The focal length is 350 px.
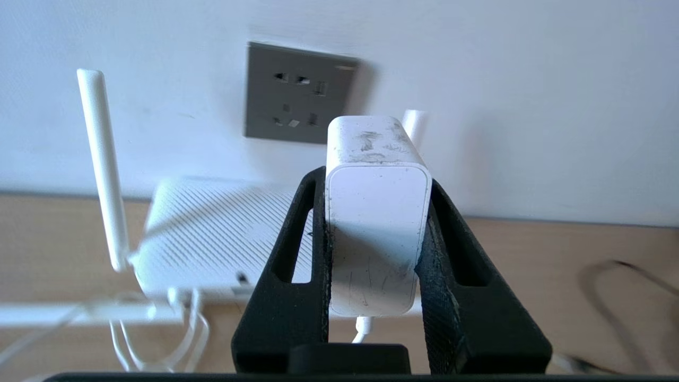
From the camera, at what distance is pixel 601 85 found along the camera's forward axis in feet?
1.12

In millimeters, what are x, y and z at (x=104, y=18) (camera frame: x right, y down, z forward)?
(-161, -121, 239)

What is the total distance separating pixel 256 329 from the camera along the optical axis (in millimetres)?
68

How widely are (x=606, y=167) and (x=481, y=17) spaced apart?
11.71 inches

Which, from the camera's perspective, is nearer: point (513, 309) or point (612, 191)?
point (513, 309)

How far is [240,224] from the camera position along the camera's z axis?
0.34 meters

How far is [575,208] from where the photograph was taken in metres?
0.49

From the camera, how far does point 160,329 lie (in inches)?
11.84

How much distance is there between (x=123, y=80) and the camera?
275mm

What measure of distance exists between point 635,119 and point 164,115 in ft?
1.61

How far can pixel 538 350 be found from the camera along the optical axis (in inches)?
2.53

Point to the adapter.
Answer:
(378, 212)

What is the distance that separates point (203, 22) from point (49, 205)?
0.842 feet

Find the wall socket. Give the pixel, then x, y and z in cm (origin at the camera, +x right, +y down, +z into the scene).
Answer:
(297, 93), at (-3.4, -8.6, 29.5)

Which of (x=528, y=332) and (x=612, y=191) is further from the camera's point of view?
(x=612, y=191)

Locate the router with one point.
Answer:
(212, 233)

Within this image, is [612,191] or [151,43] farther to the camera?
[612,191]

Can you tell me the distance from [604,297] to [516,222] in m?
0.13

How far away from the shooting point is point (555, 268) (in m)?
0.43

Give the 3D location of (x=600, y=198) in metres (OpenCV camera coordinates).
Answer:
(0.370, 0.007, 0.484)
